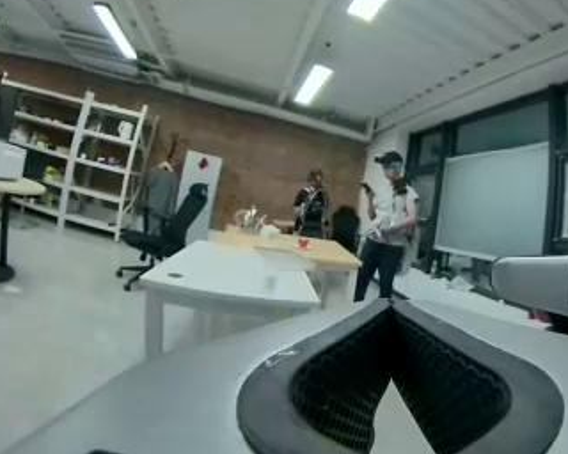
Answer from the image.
For my depth test, please say which of the spot at pixel [331, 2] and the spot at pixel [290, 103] is the farther object.
Answer:
the spot at pixel [290, 103]
What's the depth of the spot at pixel [499, 101] in this frame?
Answer:
2.1 m
Can you tell how far the spot at pixel [295, 249] is from the camera?
Answer:
2.0 m
Depth of the spot at pixel [153, 158] from the viewer?
Answer:
4.6 m
In this picture, how far from the camera is the spot at pixel [433, 206]?
Answer:
3.2 m
Not the pixel distance, the real one: how far is the spot at pixel [295, 249] from the spot at pixel [331, 2]?
Answer:
2.1 m
Checking: how far is the spot at pixel [153, 158] from the spot at pixel [499, 101]?
Answer:
5.2 m
